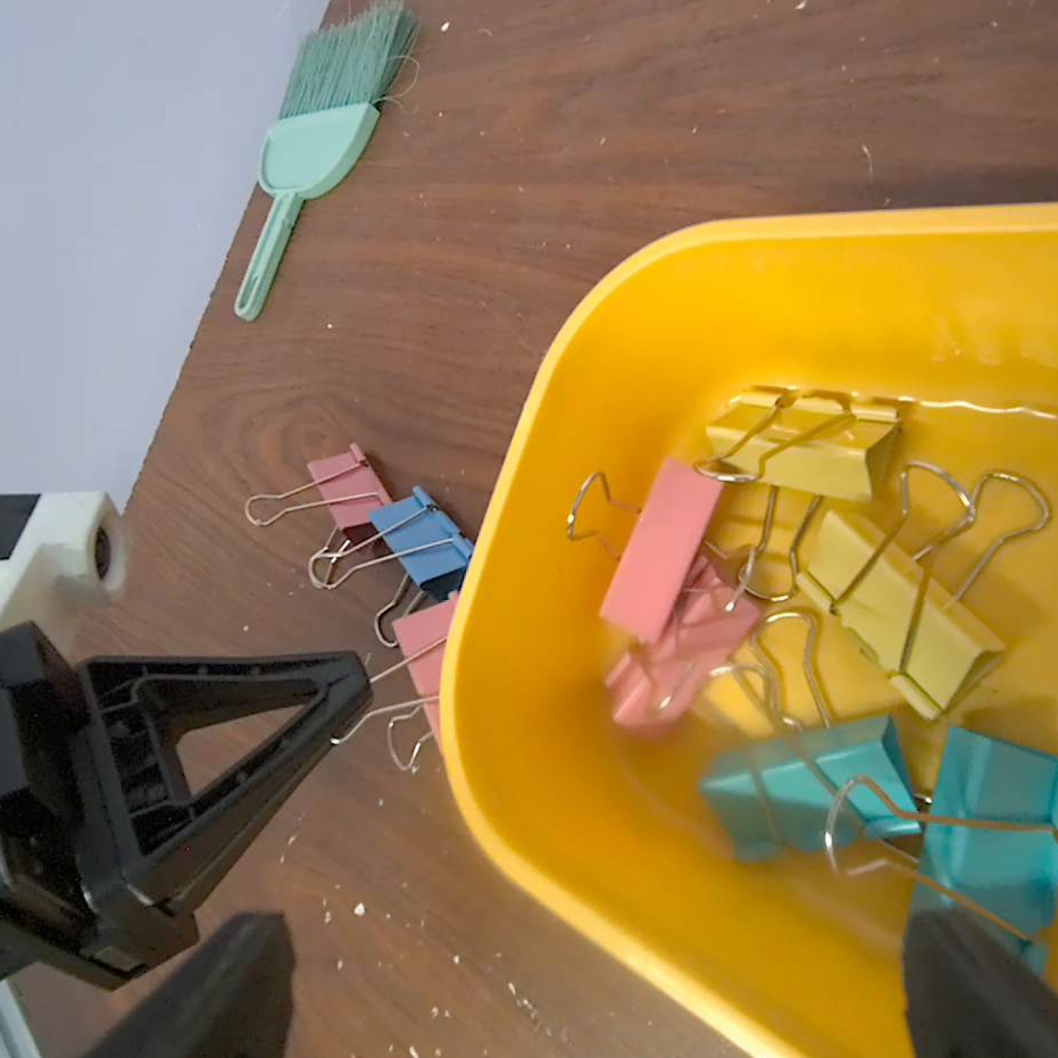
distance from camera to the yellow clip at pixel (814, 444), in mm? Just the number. 223
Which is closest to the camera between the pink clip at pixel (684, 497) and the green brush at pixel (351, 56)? pink clip
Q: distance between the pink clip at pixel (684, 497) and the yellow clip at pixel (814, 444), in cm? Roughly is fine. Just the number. 4
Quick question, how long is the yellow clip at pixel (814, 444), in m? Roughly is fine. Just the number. 0.05
